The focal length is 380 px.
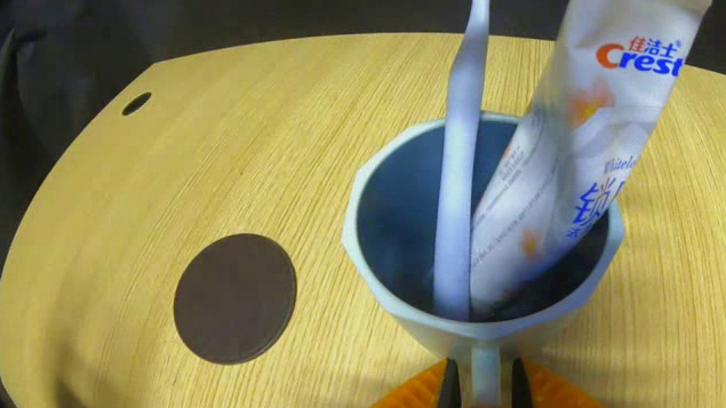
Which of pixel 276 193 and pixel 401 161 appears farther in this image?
pixel 276 193

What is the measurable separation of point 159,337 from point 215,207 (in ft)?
0.394

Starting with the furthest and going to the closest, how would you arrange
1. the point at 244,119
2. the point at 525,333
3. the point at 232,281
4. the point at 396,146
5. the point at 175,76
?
1. the point at 175,76
2. the point at 244,119
3. the point at 232,281
4. the point at 396,146
5. the point at 525,333

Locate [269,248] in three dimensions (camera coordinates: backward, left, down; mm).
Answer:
(-241, 62, 31)

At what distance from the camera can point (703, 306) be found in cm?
13.5

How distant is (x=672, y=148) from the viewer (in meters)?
0.208

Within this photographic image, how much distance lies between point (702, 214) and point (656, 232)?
4.4cm

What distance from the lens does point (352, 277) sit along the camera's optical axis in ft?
0.692

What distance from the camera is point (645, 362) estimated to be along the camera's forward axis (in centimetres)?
13.1

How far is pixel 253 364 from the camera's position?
0.632 feet

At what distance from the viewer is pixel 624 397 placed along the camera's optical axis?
0.406 feet

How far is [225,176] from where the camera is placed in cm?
30.7

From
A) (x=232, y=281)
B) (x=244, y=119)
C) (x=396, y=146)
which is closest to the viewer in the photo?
(x=396, y=146)

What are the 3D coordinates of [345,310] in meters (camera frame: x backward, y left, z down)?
(-0.198, 0.011, 0.064)

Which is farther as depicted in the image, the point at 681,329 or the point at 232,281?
the point at 232,281

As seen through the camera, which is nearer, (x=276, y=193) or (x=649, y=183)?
(x=649, y=183)

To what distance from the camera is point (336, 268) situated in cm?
21.7

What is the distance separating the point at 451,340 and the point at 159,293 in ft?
0.756

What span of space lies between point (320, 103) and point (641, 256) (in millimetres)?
299

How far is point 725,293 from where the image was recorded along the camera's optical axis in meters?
0.134

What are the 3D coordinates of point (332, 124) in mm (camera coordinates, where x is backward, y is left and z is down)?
(-315, 28, -76)

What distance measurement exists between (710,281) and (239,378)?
11.13 inches

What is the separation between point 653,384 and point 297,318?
0.638 ft
